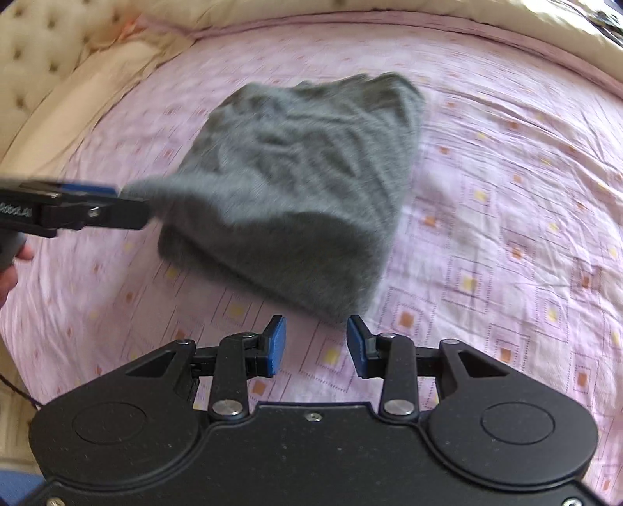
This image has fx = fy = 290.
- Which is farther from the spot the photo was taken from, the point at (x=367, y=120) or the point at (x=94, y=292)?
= point at (x=94, y=292)
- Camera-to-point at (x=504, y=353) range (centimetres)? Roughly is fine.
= 16
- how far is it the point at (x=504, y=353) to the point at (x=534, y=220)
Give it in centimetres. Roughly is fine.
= 13
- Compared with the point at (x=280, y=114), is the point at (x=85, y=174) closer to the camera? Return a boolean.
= false
